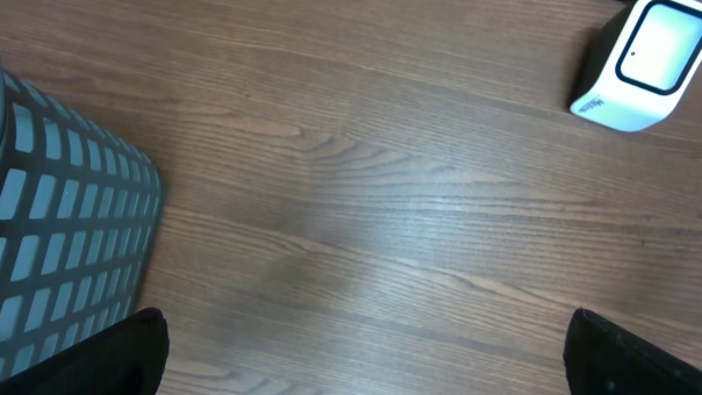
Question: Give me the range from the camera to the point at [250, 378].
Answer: The point at [250, 378] sits about 42 cm away.

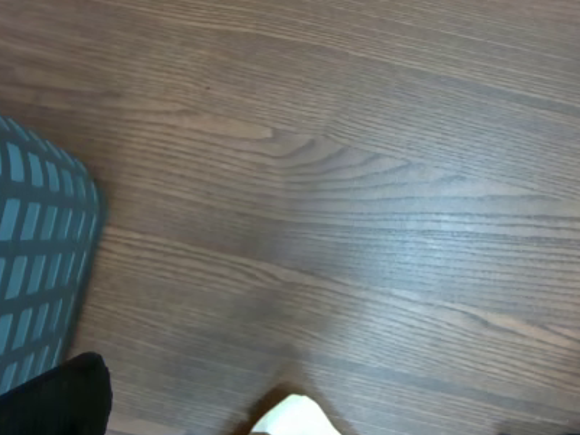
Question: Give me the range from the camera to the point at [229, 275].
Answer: The point at [229, 275] sits about 44 cm away.

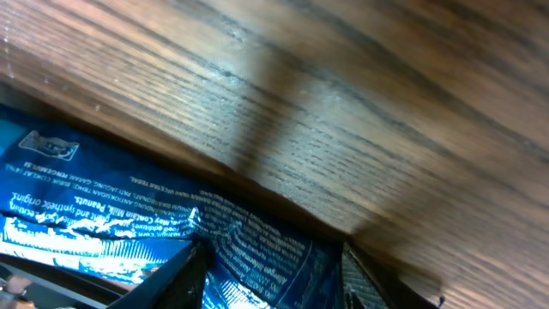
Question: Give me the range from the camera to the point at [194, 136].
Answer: The point at [194, 136] sits about 8 cm away.

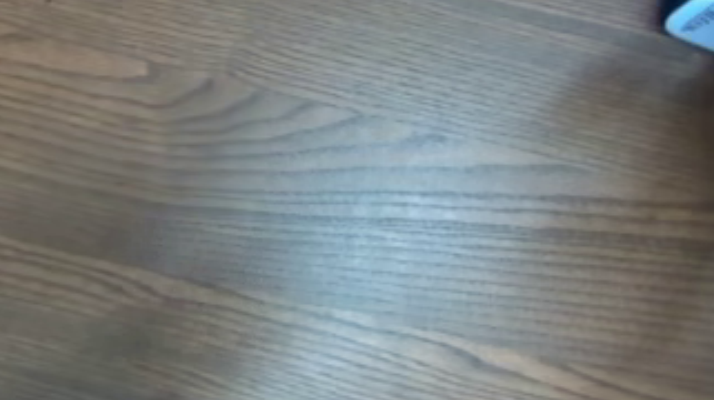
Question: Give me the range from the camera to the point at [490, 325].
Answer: The point at [490, 325] sits about 45 cm away.

